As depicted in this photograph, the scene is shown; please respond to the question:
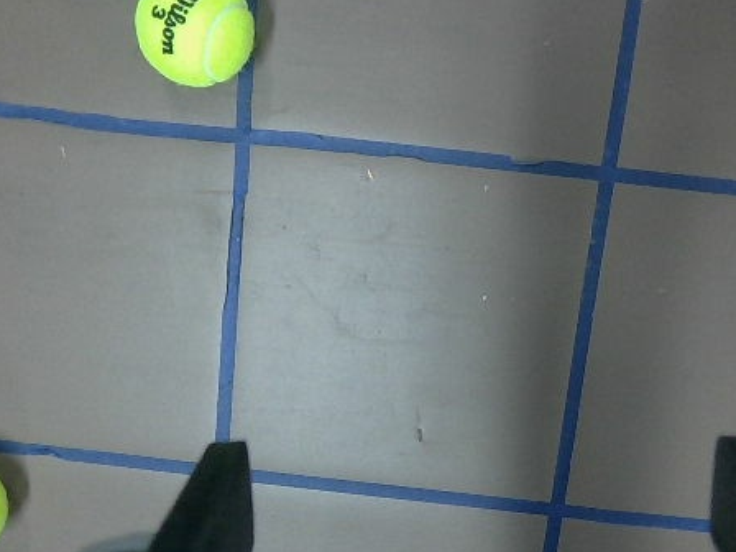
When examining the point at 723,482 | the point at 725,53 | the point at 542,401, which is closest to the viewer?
the point at 723,482

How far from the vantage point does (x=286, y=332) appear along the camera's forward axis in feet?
1.74

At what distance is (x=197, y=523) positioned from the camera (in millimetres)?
117

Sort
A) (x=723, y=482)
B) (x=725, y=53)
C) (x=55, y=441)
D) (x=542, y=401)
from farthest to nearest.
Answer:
(x=55, y=441), (x=542, y=401), (x=725, y=53), (x=723, y=482)

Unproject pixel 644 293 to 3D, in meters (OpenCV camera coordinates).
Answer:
(0.185, 0.012, 0.501)

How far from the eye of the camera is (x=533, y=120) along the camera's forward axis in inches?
19.17

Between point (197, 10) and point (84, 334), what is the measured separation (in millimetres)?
240

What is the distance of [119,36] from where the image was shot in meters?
0.50

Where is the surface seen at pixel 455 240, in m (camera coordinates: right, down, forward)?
(0.058, -0.023, 0.507)

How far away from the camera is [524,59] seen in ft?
1.57

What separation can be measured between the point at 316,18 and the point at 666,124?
233 millimetres

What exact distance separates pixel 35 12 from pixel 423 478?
15.83 inches

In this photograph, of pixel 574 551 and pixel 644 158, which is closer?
pixel 644 158

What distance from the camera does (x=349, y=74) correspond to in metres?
0.49

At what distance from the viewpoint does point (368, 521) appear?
553 millimetres

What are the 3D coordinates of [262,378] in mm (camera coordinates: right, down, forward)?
(-73, 71, 540)

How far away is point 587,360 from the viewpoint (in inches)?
20.24

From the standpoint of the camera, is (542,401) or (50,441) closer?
(542,401)

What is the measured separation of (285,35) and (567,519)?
38.2 cm

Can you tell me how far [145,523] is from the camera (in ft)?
1.87

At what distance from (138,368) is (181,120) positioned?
0.17 metres

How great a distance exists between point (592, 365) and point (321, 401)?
188 millimetres

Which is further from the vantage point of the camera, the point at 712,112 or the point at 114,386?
the point at 114,386
